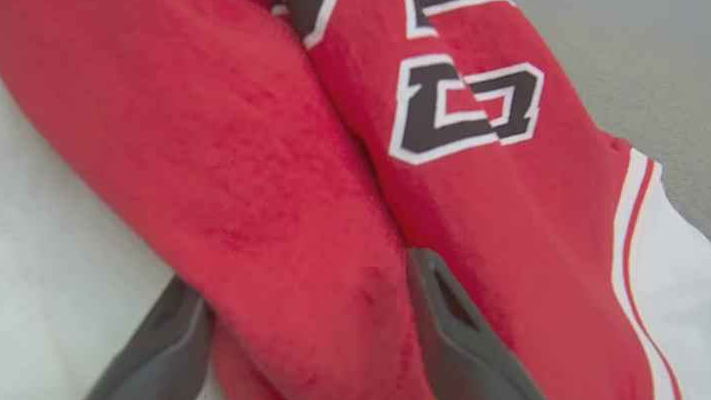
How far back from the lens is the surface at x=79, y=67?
approximately 97 millimetres
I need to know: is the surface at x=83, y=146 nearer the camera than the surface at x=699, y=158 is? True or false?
true
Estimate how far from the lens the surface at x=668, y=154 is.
approximately 298 millimetres
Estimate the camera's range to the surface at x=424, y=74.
approximately 116 millimetres
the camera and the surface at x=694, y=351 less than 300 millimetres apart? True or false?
true
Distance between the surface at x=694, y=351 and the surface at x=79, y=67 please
approximately 231 millimetres
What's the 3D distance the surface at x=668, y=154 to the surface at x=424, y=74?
approximately 247 millimetres
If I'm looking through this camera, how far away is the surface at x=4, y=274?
approximately 112 millimetres
